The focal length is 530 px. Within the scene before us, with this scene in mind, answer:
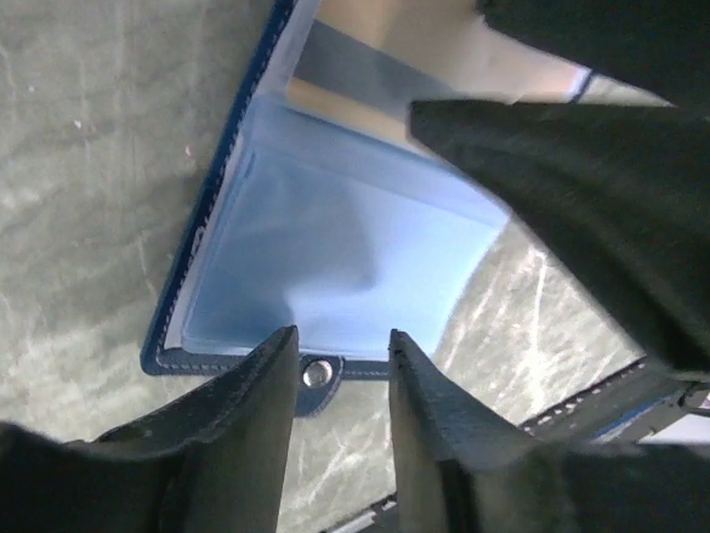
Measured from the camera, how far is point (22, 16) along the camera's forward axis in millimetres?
96

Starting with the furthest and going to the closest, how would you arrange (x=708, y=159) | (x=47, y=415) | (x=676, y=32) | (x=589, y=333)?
(x=589, y=333) > (x=47, y=415) > (x=676, y=32) > (x=708, y=159)

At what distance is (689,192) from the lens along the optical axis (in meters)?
0.07

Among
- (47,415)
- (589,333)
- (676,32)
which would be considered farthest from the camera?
(589,333)

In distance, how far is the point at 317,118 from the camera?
0.436 ft

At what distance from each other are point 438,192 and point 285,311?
0.06m

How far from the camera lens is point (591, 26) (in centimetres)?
11.0

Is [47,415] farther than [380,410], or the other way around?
[380,410]

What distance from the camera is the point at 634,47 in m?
0.11

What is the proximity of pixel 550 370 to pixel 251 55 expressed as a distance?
230 millimetres

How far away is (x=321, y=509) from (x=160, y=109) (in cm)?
19.8

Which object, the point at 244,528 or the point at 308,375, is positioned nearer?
the point at 244,528

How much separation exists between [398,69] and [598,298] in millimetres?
76

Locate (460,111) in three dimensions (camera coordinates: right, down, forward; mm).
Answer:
(21, -31, 105)

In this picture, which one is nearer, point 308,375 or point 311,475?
point 308,375

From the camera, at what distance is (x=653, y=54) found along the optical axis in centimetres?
10.7

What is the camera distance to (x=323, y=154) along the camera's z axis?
0.452ft

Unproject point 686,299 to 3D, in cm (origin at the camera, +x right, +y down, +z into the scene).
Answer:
(5.9, 0.6, 9.1)

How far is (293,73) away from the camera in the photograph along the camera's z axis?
0.409 ft

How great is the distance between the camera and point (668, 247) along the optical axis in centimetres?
9.2

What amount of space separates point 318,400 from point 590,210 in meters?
0.11

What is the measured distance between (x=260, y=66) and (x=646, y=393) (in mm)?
363

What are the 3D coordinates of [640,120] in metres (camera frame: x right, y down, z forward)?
(0.043, -0.022, 0.077)
